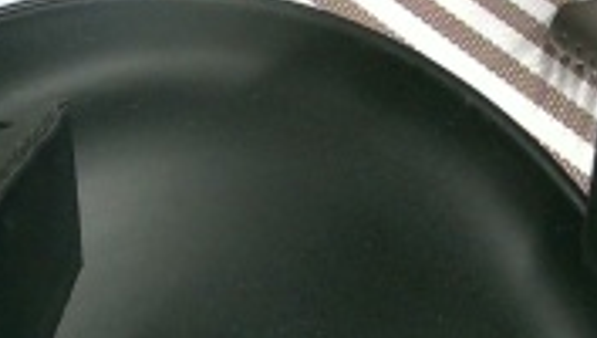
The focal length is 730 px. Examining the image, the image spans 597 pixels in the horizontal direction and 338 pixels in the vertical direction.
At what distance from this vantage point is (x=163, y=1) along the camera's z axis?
17.8cm

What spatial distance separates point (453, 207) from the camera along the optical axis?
0.614 ft

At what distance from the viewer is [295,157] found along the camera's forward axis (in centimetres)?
18.5

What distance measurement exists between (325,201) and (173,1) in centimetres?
6.2

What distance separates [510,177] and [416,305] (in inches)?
1.58

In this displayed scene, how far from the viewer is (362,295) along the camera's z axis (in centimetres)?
17.8

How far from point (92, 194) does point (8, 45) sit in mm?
40

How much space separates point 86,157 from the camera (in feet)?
0.56

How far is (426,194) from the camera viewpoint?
188 millimetres

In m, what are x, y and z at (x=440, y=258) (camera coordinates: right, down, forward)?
(0.034, 0.022, 0.185)

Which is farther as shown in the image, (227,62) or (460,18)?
(460,18)

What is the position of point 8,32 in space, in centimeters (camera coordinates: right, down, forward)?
(-6.7, -3.2, 16.4)

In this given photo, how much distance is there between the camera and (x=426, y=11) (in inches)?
9.75

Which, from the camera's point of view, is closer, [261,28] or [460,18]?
[261,28]

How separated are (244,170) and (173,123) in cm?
2.1

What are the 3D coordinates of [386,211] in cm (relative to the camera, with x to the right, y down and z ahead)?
(2.2, 1.0, 18.6)

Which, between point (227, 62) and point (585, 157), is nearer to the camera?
point (227, 62)

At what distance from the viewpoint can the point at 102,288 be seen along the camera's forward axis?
0.16 meters

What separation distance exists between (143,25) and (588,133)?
0.15 metres

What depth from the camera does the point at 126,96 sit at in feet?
0.58

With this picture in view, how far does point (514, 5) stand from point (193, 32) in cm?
13.2
